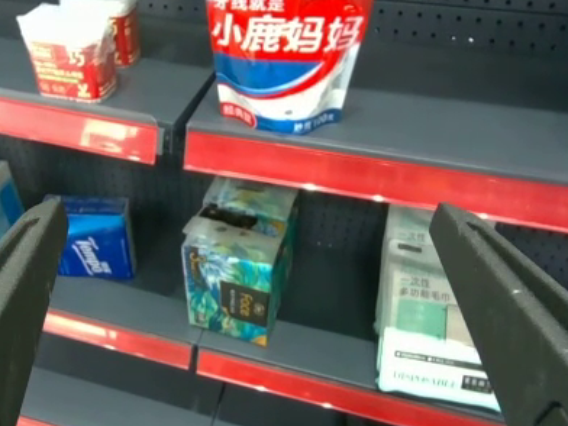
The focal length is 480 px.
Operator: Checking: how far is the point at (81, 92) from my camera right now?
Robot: 46.9 cm
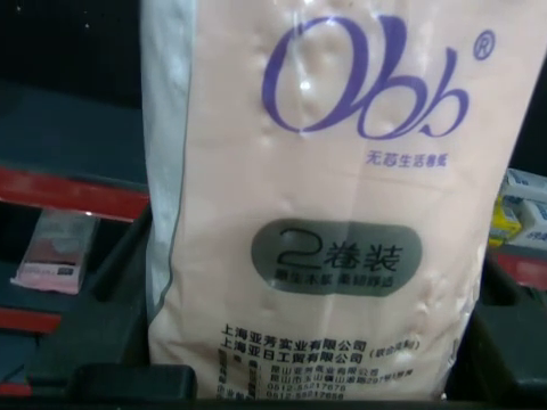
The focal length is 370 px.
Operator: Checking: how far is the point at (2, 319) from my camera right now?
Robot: 68.7 cm
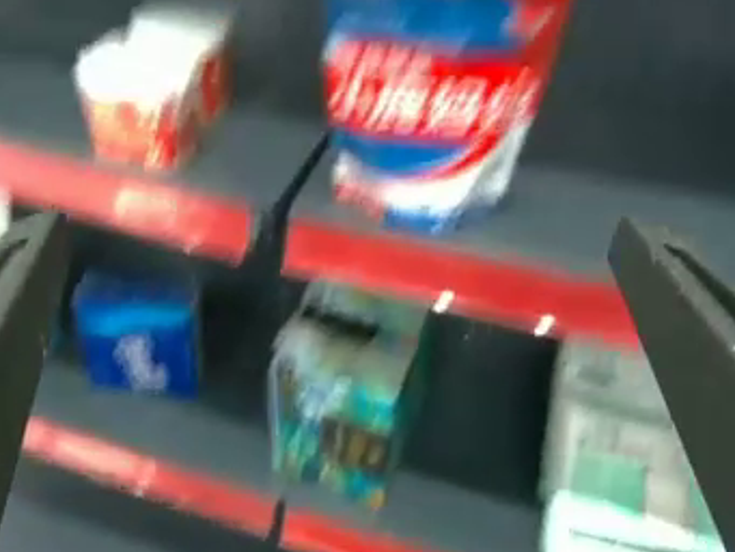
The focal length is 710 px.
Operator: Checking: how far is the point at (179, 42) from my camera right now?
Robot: 56.3 cm
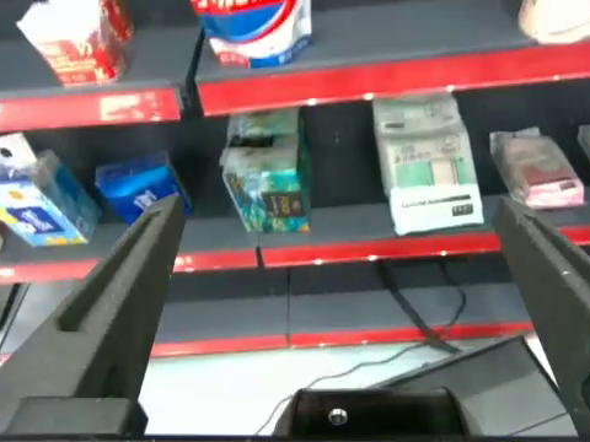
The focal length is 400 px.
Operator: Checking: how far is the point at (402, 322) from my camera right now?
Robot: 103.0 cm
